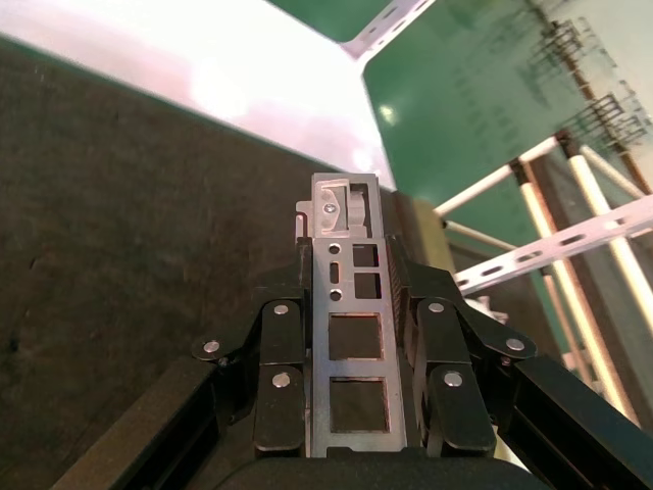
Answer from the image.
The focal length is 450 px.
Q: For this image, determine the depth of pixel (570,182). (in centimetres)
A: around 94.5 centimetres
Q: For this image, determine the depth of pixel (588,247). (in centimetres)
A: around 45.3 centimetres
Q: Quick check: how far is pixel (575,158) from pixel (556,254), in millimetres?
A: around 567 millimetres
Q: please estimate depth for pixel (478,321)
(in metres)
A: around 0.118 metres
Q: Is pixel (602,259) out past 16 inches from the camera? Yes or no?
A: yes
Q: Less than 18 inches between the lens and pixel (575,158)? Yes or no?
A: no
